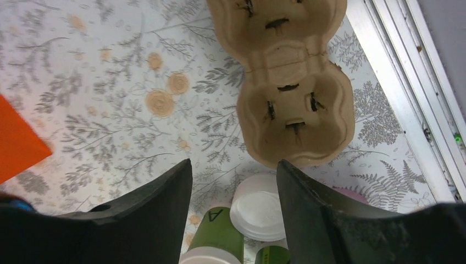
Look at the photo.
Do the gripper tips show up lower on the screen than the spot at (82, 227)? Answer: no
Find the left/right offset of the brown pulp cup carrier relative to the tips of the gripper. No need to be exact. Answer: 4 centimeters right
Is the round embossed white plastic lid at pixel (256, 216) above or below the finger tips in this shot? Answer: below
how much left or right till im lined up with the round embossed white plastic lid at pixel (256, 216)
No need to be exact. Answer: 3 centimeters right
